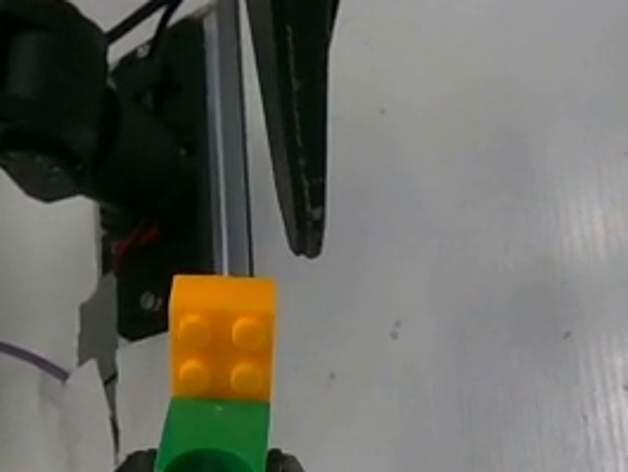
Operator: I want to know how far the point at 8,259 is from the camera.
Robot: About 26.1 in.
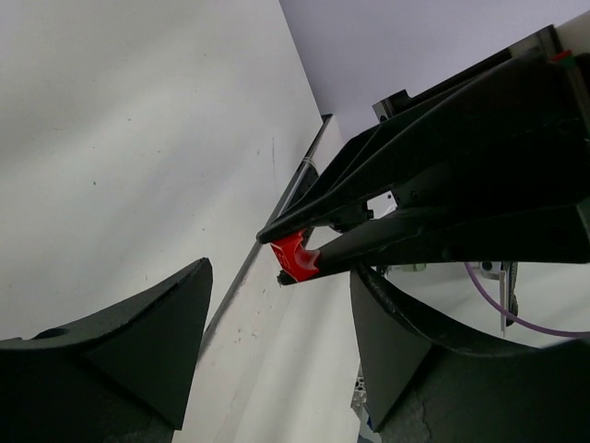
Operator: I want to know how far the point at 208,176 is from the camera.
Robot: About 18.1 in.
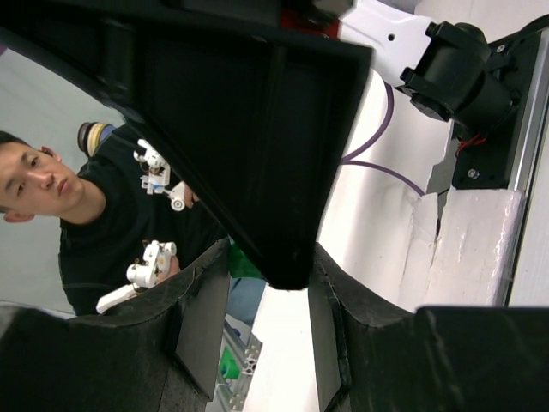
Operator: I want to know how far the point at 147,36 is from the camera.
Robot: About 3.1 in.
